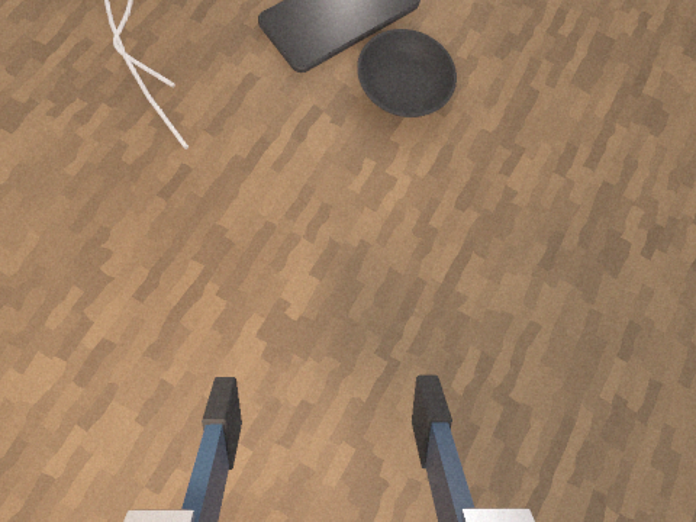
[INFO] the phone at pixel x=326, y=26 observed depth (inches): 17.5
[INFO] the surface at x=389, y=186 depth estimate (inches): 16.5
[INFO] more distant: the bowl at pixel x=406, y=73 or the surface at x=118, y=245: bowl at pixel x=406, y=73
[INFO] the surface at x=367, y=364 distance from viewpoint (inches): 14.8
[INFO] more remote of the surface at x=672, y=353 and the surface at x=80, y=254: surface at x=672, y=353
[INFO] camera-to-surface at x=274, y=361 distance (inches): 14.4
